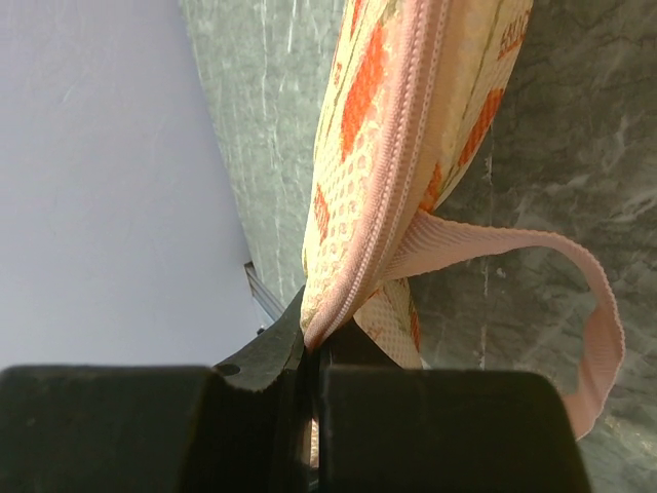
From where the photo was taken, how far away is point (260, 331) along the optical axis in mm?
835

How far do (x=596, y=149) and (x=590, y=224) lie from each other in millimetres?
29

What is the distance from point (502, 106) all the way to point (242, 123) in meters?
0.367

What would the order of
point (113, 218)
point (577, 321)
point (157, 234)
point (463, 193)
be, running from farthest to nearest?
point (157, 234)
point (113, 218)
point (463, 193)
point (577, 321)

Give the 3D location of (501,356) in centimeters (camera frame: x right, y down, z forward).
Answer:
(9.4, 6.4, 22.9)

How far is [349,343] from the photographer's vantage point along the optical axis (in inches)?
3.54

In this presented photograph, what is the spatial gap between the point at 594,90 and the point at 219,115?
0.498 m

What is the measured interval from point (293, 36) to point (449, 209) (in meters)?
0.181

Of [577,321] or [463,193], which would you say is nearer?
[577,321]

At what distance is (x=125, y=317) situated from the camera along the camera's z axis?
0.678m

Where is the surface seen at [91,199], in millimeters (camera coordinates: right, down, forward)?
(-361, -66, 591)

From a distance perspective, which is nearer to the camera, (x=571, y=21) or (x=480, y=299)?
(x=571, y=21)

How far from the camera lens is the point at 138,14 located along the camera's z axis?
0.543 m

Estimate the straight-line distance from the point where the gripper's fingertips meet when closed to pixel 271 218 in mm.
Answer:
378

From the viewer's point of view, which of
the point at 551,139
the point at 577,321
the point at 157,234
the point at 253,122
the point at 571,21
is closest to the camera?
the point at 571,21

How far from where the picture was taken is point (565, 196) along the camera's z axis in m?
0.159

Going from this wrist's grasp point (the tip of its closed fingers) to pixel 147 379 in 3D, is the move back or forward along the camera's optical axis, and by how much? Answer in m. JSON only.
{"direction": "back", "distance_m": 0.116}

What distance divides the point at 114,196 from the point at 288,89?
15.88 inches

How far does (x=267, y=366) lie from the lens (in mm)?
76

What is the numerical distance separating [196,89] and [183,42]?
2.59 inches

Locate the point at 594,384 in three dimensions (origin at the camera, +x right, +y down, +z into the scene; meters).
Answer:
(0.115, 0.062, 0.177)

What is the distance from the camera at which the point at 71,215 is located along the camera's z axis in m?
0.584

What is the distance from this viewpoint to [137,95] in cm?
57.5

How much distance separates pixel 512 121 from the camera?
167 mm

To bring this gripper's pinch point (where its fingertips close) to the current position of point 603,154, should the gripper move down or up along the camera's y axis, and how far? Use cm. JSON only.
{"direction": "up", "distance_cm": 5.0}

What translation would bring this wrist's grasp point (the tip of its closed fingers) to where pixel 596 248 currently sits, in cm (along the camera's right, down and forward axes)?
(10.7, -1.7, 0.7)

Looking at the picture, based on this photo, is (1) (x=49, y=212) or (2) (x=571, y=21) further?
(1) (x=49, y=212)
